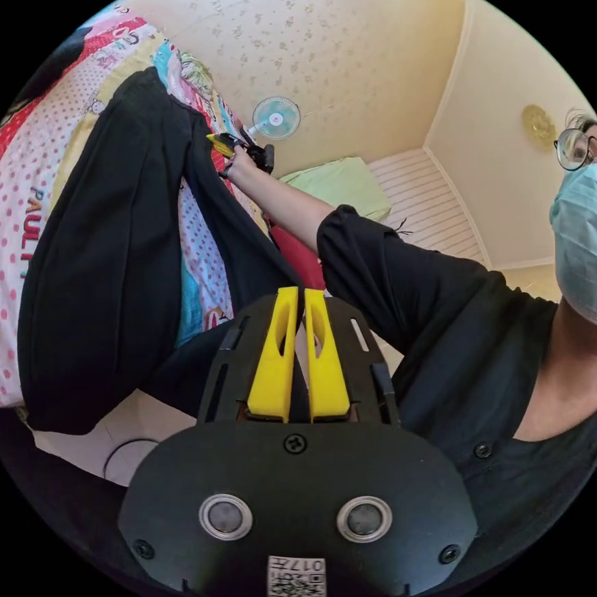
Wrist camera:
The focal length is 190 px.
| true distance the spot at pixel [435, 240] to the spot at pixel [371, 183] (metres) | 1.05 |
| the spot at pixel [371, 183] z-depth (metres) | 1.79 |
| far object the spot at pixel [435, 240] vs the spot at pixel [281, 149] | spot at pixel [435, 240] |
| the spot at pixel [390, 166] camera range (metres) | 1.95 |
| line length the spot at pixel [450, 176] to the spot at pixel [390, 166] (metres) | 0.86 |
